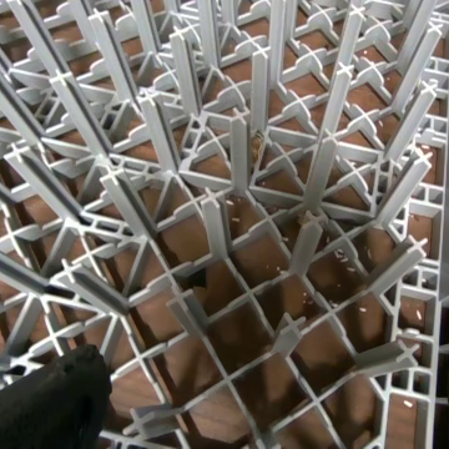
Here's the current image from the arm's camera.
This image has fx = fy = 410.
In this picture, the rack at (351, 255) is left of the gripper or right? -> Right
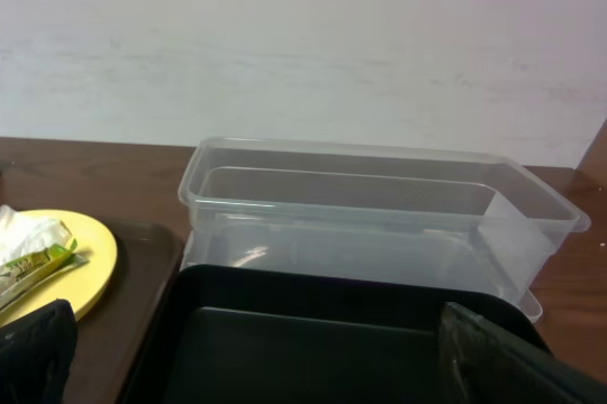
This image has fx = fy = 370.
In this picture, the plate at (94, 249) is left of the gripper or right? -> Left
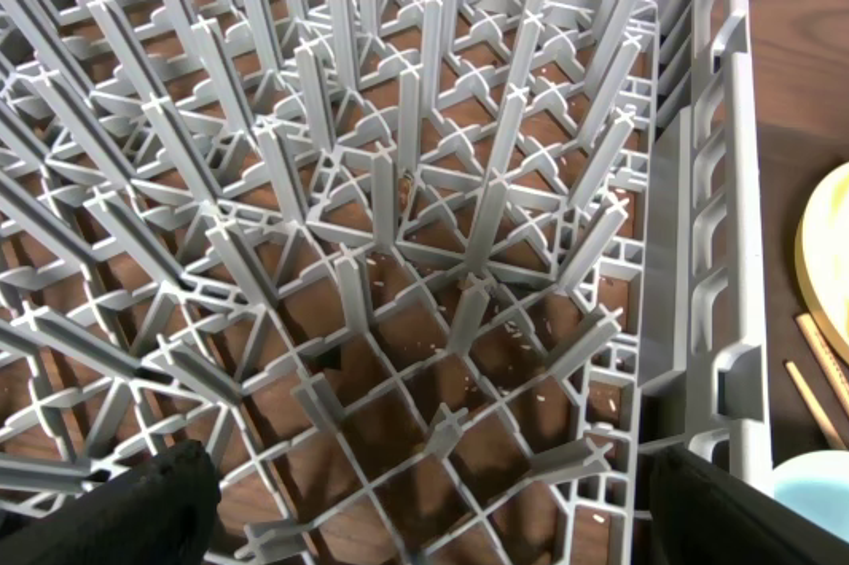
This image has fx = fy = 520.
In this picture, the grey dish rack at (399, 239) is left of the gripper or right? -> Left
